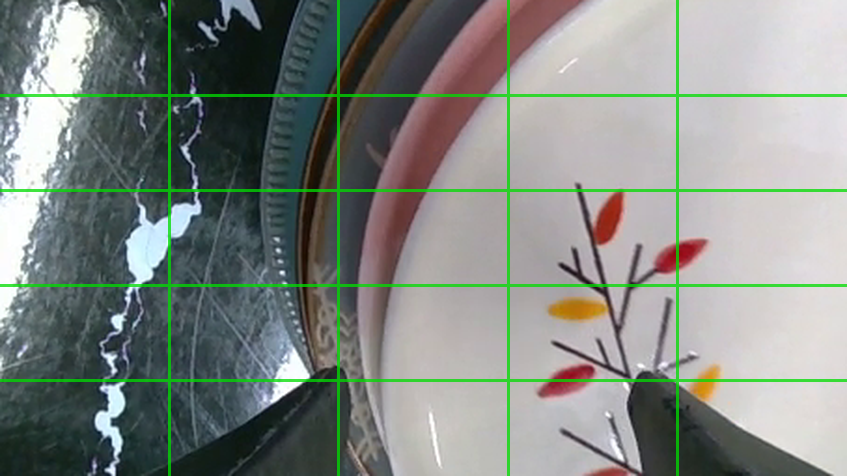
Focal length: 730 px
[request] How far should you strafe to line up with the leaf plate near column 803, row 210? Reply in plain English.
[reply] Measured sideways from the fingers, the position of the leaf plate near column 803, row 210 is 2.9 in to the right.
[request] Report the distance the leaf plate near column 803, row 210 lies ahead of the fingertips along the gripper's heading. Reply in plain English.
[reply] The fingertips would draw level with the leaf plate near column 803, row 210 after a forward move of 1.8 in.
